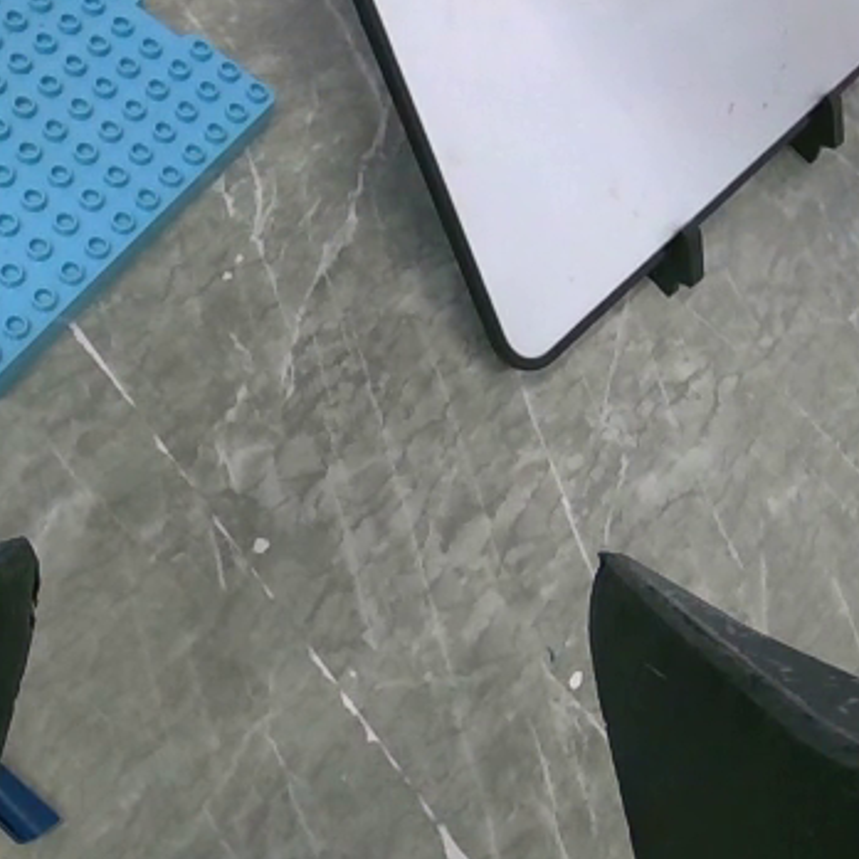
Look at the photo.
Prompt: In this picture, the whiteboard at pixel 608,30 is left of the gripper or right? Use a full sentence.
Response: To reach the whiteboard, the hand has to go right.

Prompt: how far forward along the gripper's pointing direction is the whiteboard relative to the finger tips
Round it. Use a full sentence.
Response: The whiteboard lies ahead of the gripper tips, along the gripper axis, by 32 cm.

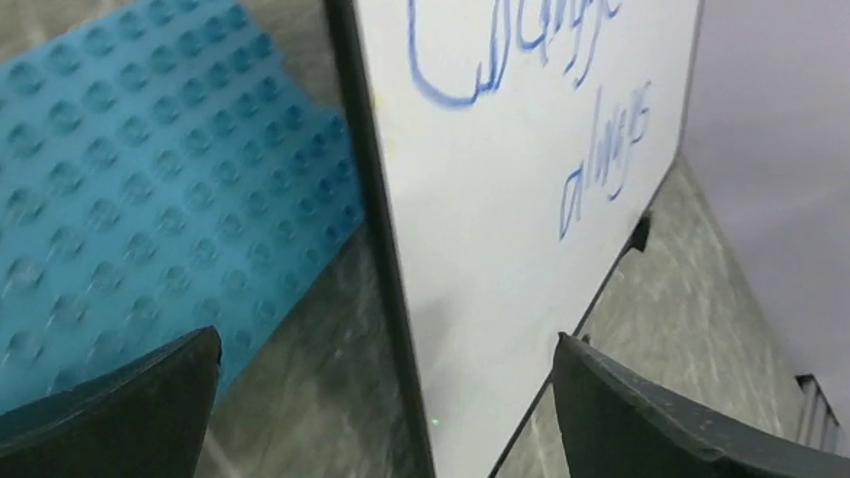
Prompt: In this picture, the whiteboard at pixel 523,54 is left of the gripper or right? Use a full sentence.
Response: To reach the whiteboard at pixel 523,54, the hand has to go right.

Prompt: how far forward along the gripper's pointing direction is the whiteboard at pixel 523,54 relative to the finger tips
Round it. Use a full sentence.
Response: The whiteboard at pixel 523,54 lies ahead of the gripper tips, along the gripper axis, by 10 cm.

